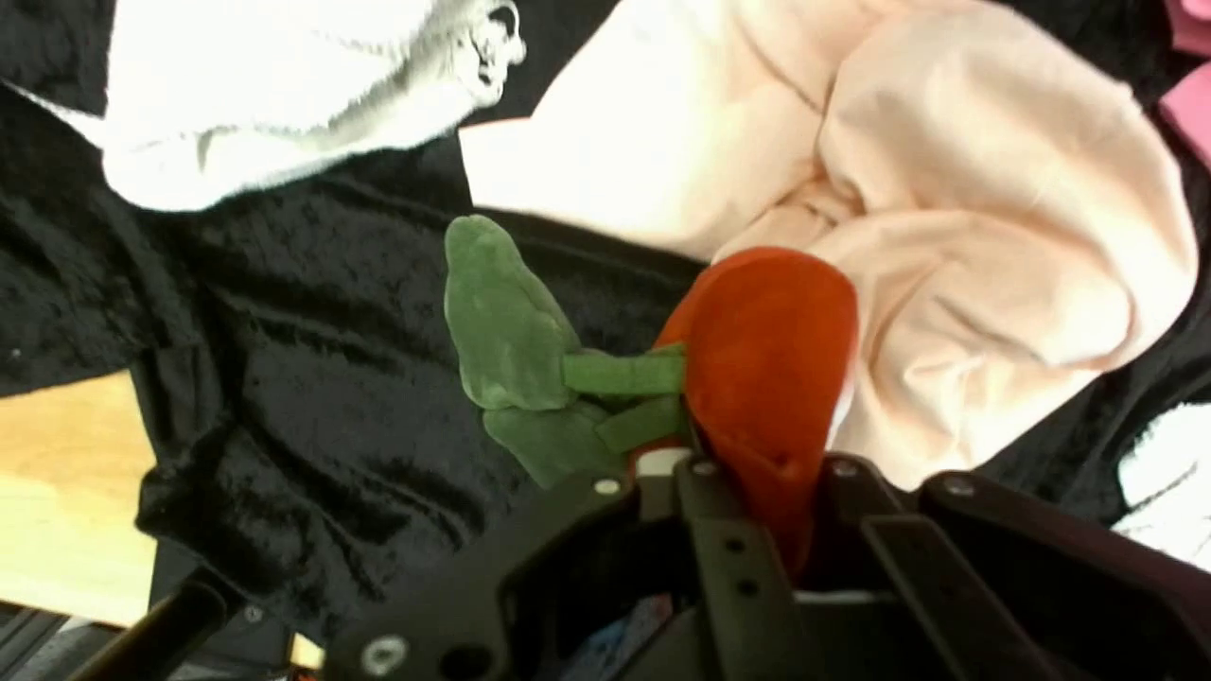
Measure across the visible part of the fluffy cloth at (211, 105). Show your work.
Actual size: about 20.6 cm
Edge pixels: (43, 105), (490, 105)
Size in the image = 490 - 43 = 447 px
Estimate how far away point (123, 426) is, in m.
0.361
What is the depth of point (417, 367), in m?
0.349
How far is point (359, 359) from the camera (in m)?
0.349
